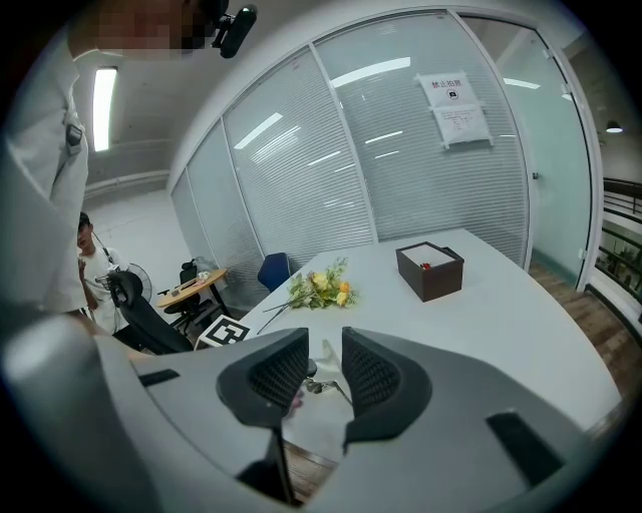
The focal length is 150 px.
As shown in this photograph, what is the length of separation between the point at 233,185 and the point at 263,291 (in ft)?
4.095

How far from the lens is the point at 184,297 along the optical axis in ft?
3.934

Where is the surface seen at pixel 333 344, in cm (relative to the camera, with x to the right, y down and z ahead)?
(2.4, 21.2, 33.7)

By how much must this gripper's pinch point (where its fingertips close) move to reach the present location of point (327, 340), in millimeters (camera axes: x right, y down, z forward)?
(17, 158, 248)

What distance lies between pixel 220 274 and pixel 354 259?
66.34 inches

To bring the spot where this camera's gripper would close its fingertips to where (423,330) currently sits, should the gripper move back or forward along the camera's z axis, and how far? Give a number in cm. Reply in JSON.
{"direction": "forward", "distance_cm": 17.8}

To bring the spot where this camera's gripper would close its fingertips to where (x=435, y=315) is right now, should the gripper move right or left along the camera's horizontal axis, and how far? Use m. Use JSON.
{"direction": "right", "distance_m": 0.281}

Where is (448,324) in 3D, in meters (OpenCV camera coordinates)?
(0.283, 0.153, 0.268)

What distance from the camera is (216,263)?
2.075 metres

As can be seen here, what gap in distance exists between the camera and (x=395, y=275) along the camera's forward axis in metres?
0.542

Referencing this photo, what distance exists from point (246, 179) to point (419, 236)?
1.494 meters

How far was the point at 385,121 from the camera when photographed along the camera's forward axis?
2.244 feet

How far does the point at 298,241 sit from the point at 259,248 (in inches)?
19.86

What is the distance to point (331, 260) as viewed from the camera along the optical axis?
3.040 ft

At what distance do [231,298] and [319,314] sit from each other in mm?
2448

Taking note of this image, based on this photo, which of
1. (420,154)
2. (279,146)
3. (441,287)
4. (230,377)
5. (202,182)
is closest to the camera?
(230,377)

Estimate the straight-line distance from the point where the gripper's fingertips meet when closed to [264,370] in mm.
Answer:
48

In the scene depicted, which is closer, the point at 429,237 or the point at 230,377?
the point at 230,377

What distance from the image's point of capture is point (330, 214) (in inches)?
41.49

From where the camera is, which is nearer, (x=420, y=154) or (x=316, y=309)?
(x=316, y=309)

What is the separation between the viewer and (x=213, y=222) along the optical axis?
1.725m

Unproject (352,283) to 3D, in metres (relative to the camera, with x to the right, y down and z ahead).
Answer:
(0.116, 0.105, 0.591)

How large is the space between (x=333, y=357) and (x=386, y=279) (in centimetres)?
35.2

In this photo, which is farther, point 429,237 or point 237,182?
point 237,182

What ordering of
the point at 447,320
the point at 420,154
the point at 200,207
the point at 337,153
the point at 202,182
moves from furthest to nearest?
the point at 200,207 > the point at 202,182 > the point at 337,153 > the point at 420,154 > the point at 447,320

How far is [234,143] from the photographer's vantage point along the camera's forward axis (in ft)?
3.750

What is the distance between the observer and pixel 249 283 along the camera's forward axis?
1846mm
